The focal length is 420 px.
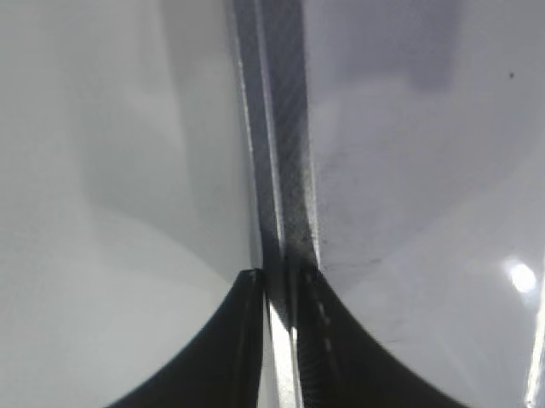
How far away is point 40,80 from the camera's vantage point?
0.100 metres

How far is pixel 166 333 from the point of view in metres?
0.129

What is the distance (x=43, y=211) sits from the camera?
110 mm

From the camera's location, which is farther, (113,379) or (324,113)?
(113,379)

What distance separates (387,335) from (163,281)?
0.074 m

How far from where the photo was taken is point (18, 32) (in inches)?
3.78

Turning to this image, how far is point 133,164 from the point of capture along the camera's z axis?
11.0 centimetres

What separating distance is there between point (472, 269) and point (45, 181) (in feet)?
0.420

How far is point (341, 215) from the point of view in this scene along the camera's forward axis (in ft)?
0.395

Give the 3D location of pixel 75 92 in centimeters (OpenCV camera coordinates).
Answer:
(-4.8, -2.4, 10.2)

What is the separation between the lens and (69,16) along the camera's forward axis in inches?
3.80

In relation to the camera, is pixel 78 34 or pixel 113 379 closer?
pixel 78 34

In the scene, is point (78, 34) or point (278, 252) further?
point (278, 252)

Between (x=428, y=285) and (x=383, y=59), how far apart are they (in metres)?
0.073

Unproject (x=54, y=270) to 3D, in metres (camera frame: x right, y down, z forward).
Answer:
(-0.060, 0.022, 0.116)

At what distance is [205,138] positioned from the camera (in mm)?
110

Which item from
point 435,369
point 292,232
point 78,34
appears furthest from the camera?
point 435,369

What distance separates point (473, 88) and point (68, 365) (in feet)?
0.463

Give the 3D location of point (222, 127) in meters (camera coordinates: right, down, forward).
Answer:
(-0.013, -0.016, 0.109)

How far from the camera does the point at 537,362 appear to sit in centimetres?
15.5

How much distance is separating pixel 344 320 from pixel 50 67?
8.9 centimetres

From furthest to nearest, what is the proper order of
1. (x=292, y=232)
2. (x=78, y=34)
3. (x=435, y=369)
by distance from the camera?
1. (x=435, y=369)
2. (x=292, y=232)
3. (x=78, y=34)

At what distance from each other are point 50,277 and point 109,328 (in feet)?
0.075
